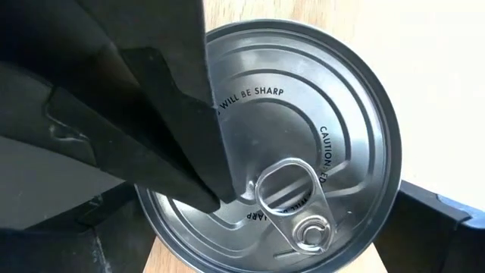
In the gripper frame, the vertical correction needed to align with the silver-lidded tin located at (305,108) is 35 mm up.
For alignment with the silver-lidded tin located at (305,108), the direction of travel is right.
